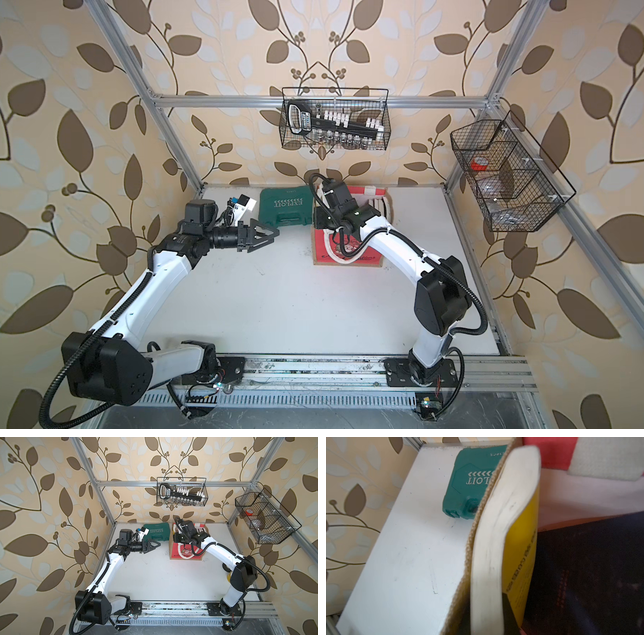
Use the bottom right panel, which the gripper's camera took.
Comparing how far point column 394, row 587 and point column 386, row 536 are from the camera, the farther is point column 386, row 536.
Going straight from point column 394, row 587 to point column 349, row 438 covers 48 cm.
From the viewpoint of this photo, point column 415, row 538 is 43 cm away.
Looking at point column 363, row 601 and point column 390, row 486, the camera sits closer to point column 363, row 601.
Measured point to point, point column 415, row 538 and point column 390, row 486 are 30 cm apart.
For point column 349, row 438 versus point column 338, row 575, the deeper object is point column 338, row 575.
